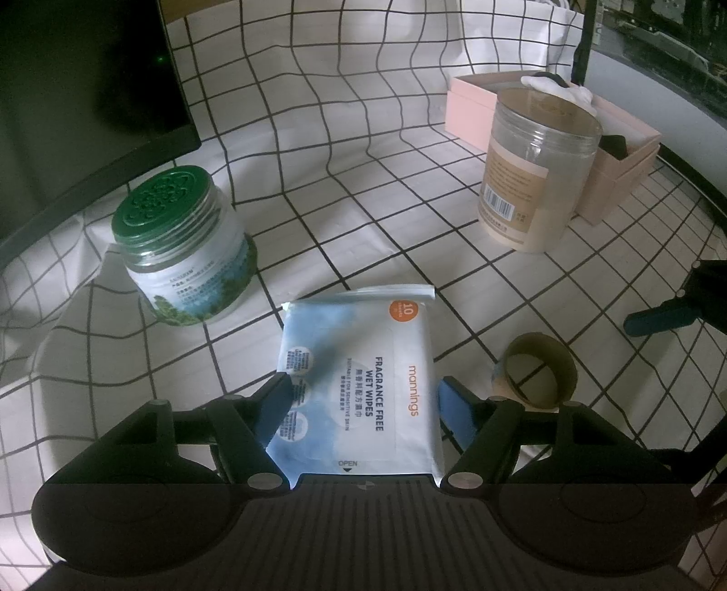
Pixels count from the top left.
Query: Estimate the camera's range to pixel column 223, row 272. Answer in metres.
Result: 0.182 m
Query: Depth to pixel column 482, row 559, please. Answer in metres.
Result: 0.039 m
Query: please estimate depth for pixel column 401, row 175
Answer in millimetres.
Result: 295 mm
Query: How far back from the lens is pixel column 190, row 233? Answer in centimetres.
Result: 16.0 cm
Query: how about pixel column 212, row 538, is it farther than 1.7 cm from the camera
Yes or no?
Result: yes
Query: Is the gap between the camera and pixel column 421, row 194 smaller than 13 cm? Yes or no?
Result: no
